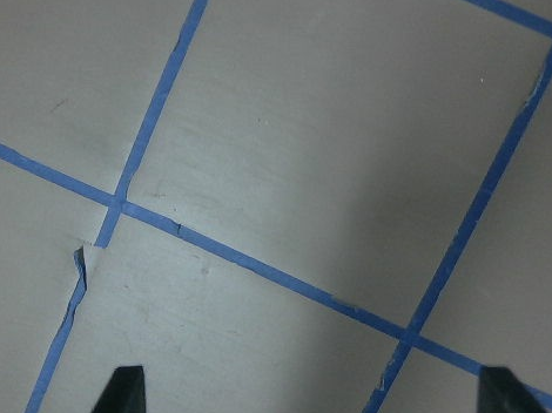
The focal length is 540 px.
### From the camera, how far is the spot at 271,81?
39 cm

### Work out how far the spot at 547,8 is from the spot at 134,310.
37 cm

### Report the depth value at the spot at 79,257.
42 cm

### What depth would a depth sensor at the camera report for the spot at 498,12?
37 cm

